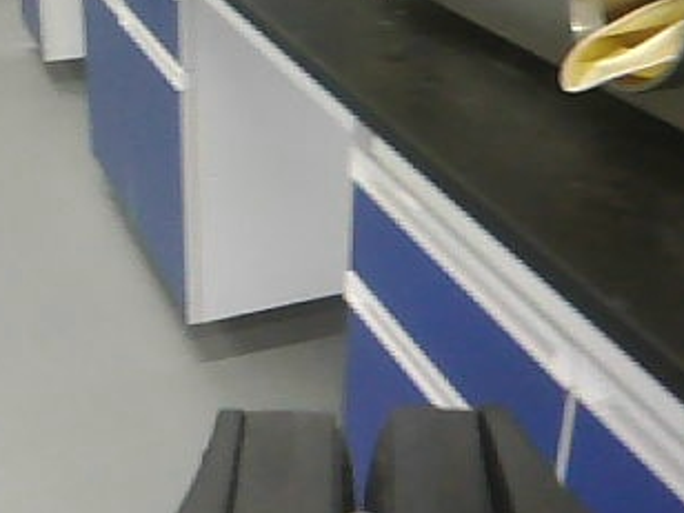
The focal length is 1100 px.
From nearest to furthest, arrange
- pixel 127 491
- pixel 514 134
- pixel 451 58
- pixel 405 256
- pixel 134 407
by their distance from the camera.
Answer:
pixel 514 134, pixel 405 256, pixel 451 58, pixel 127 491, pixel 134 407

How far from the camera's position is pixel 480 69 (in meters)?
1.056

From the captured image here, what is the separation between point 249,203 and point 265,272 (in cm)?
14.2

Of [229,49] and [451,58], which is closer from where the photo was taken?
[451,58]

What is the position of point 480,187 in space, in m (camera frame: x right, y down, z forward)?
(0.106, -0.052, 0.830)

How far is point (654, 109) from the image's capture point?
87.7 centimetres

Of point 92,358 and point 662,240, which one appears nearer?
point 662,240

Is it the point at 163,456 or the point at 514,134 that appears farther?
the point at 163,456

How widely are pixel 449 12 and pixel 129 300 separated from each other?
1.073m

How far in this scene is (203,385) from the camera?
1855 millimetres

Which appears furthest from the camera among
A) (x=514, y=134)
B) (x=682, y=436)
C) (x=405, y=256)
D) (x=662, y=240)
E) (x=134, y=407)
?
(x=134, y=407)

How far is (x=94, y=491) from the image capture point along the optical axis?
63.90 inches

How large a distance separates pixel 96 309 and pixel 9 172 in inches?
26.57

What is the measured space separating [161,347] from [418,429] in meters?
1.875

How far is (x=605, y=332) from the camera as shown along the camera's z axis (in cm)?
69.2

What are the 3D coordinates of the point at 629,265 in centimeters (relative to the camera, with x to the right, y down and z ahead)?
(19.1, 0.6, 72.6)

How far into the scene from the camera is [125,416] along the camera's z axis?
1.779m

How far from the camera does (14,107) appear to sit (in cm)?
292.7

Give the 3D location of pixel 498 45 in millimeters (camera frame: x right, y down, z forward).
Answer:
(161, -216, 1112)

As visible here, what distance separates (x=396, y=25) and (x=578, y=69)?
35.3cm

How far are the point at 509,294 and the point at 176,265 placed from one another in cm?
114.0

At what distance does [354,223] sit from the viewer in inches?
41.88

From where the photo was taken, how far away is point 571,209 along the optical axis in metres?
0.795
